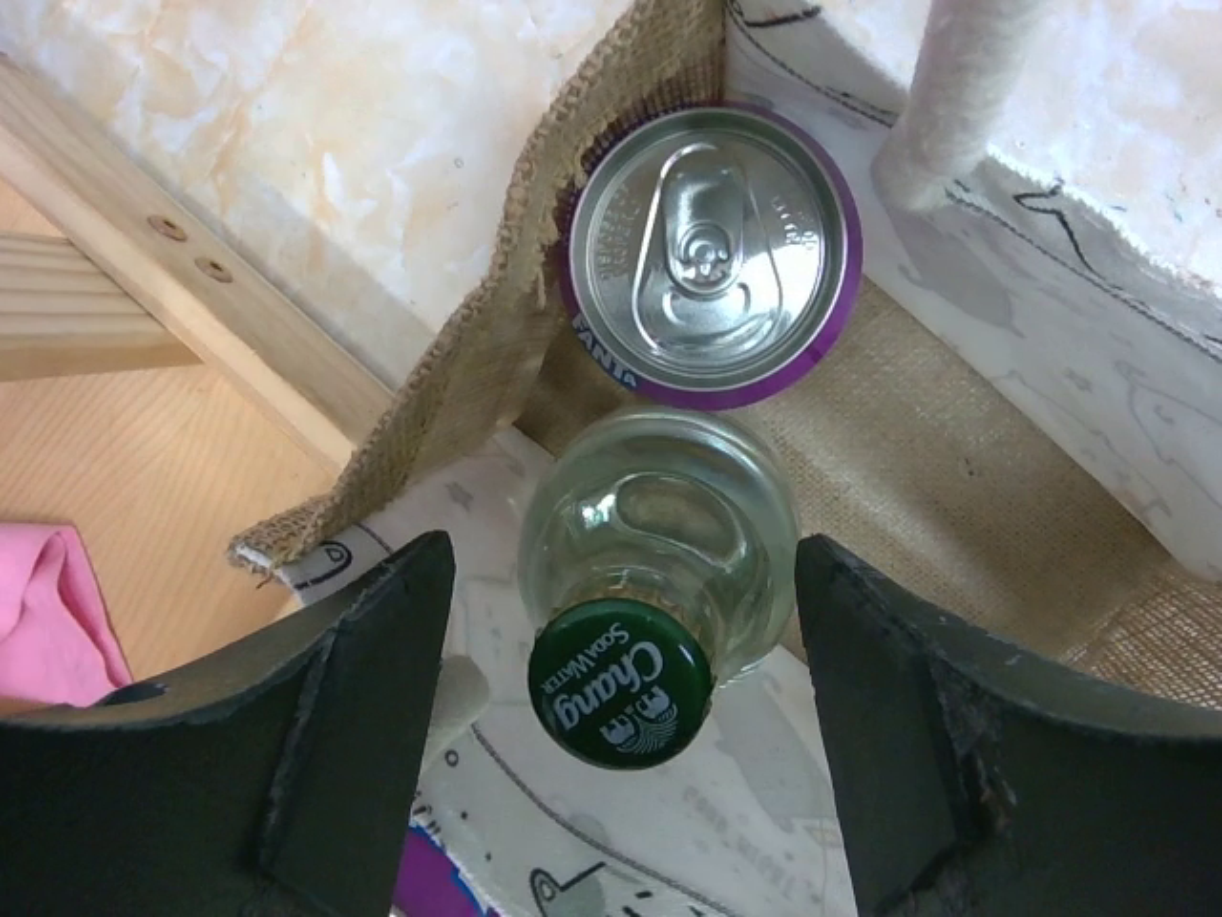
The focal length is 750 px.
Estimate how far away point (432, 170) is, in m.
0.265
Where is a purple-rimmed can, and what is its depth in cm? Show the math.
Pixel: (715, 266)
Edge pixels: (686, 405), (743, 107)
Span in pixels = √((743 − 686)² + (405 − 107)²) = 303 px
Physical span ≈ 5.8 cm
Distance from the camera = focal length × physical span ÷ span in pixels = 750 × 5.8 ÷ 303 = 14.4 cm
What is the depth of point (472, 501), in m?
0.192
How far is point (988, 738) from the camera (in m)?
0.070
